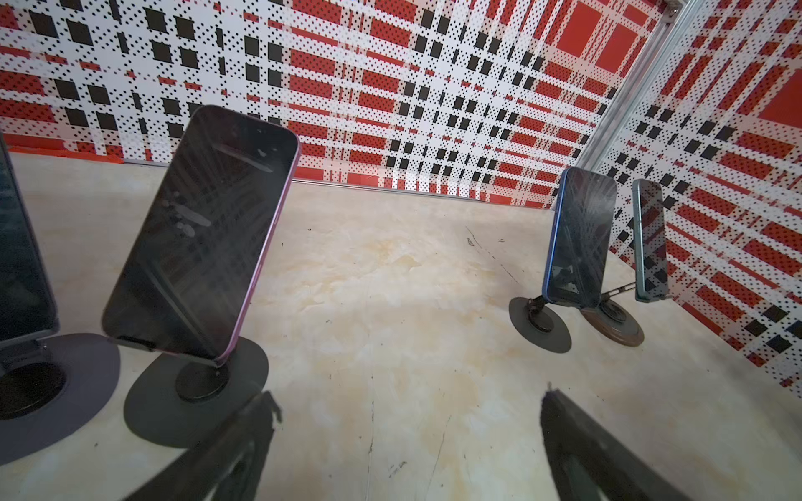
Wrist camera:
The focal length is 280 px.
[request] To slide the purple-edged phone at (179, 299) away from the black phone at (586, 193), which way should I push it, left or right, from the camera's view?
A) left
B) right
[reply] A)
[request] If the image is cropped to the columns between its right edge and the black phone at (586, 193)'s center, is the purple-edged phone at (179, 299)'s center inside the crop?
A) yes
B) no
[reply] B)
